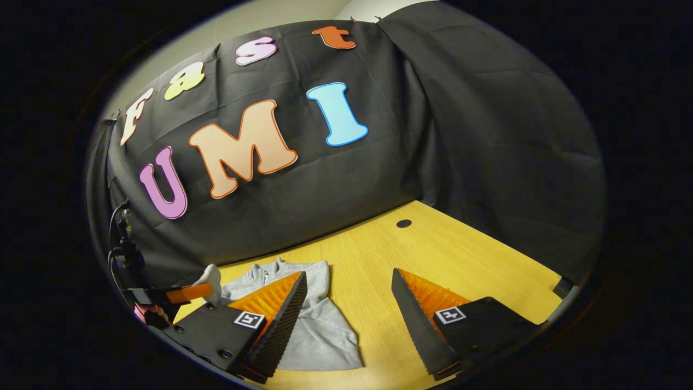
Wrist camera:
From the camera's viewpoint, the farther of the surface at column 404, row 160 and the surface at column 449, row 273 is the surface at column 404, row 160.
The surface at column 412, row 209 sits 67.2 cm from the camera.
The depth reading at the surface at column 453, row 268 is 32.0 cm.
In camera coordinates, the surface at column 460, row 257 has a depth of 34.0 cm.
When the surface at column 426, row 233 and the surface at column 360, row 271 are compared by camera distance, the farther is the surface at column 426, row 233.
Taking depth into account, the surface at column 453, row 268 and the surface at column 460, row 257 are 4.4 cm apart.
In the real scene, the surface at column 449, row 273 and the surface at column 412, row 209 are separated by 38.6 cm, point to point.
